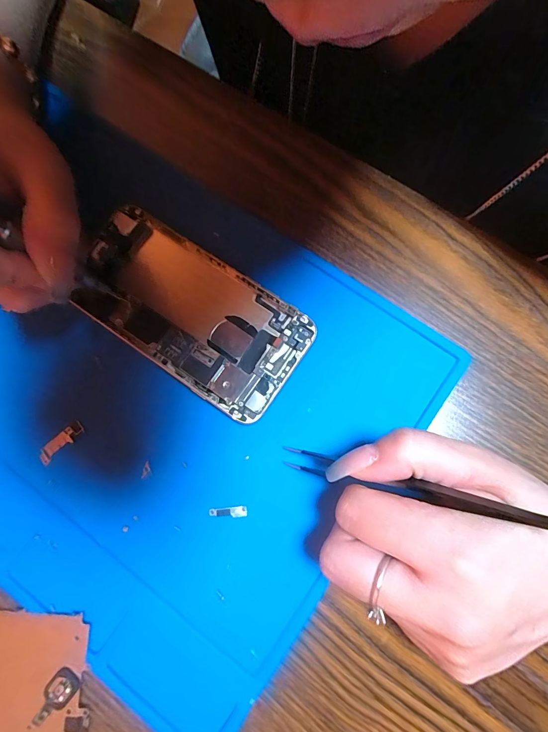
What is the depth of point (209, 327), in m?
0.189
